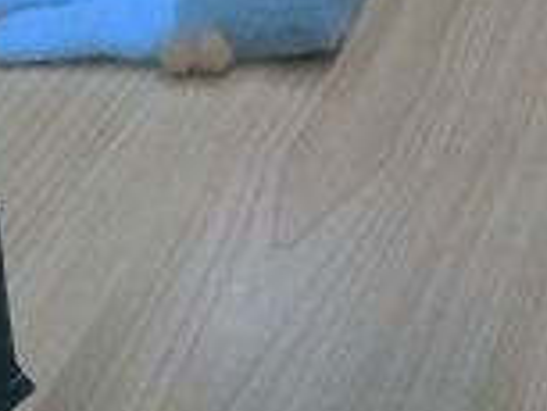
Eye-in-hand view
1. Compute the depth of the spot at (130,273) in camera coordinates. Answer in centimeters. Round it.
Maybe 17 cm.
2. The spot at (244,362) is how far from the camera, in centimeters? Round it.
It's about 15 cm away.
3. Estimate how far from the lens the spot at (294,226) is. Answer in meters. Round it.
It's about 0.17 m away.
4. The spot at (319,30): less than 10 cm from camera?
Nope
